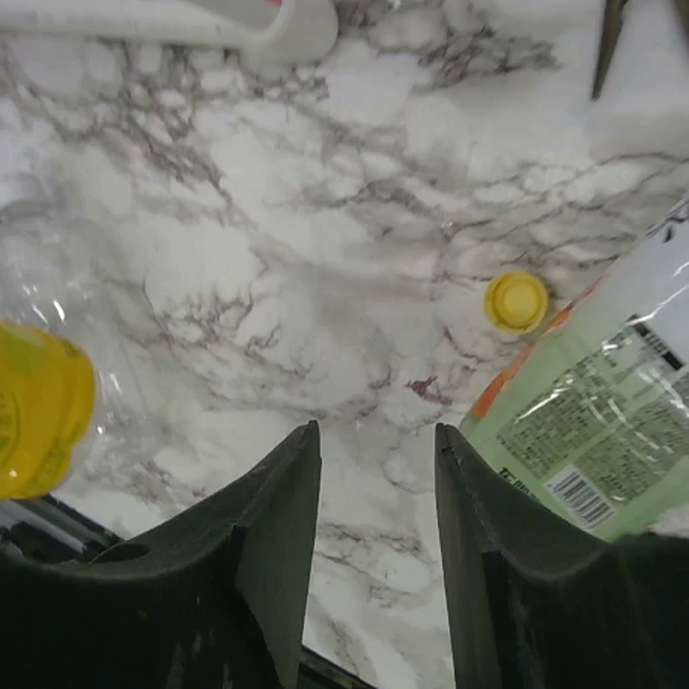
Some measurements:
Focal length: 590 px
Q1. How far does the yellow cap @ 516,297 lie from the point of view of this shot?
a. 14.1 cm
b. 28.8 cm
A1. b

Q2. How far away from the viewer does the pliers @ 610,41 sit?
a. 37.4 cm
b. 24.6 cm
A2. b

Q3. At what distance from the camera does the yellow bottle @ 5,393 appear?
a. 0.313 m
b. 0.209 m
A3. b

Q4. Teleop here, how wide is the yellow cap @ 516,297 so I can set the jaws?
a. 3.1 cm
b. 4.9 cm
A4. a

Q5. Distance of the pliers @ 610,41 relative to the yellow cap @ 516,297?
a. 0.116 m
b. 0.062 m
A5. a

